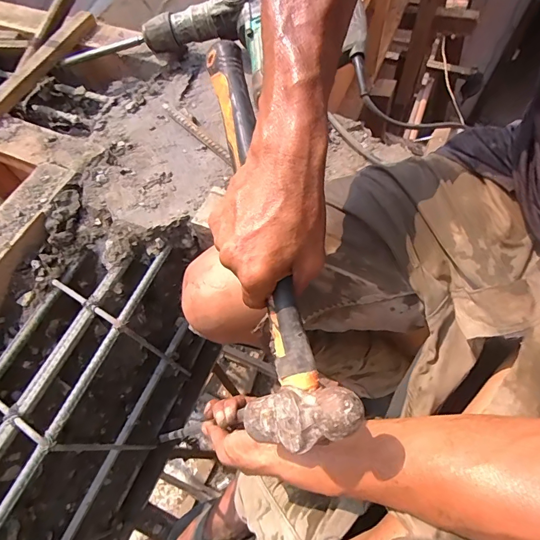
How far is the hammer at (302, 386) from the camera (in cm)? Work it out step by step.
Edges: (213, 45), (348, 435)
Actual span across the view ≈ 34.7 cm
Span in the image = √((348 − 213)² + (435 − 45)²) = 413 px
Focal length ≈ 380 px
Depth = focal length × actual span ÷ span in the image = 380 × 34.7 ÷ 413 = 31.9 cm
